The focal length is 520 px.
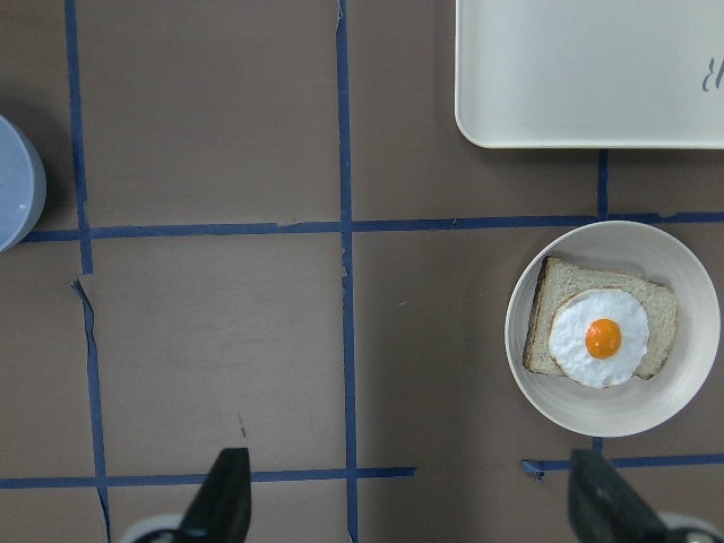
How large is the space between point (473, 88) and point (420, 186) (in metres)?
0.099

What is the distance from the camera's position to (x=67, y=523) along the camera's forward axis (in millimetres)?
504

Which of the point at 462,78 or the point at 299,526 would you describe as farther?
the point at 299,526

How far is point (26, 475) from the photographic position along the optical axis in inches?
19.64

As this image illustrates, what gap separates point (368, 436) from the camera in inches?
19.86

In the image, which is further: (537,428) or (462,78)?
(537,428)

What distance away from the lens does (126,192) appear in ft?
1.571

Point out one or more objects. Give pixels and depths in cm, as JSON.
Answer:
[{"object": "plate", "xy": [600, 414], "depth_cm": 49.5}]

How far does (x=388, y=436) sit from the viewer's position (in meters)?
0.505

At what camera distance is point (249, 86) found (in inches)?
18.64

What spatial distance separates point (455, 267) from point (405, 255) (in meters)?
0.048

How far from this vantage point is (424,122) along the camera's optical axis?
480 millimetres

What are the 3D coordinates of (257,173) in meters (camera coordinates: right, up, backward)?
(-0.099, 0.092, -0.480)

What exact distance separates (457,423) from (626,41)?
15.25 inches

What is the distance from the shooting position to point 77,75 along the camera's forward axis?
1.538 feet

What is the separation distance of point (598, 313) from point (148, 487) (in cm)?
45.2

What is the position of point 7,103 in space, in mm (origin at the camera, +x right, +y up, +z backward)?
(-322, 153, -469)
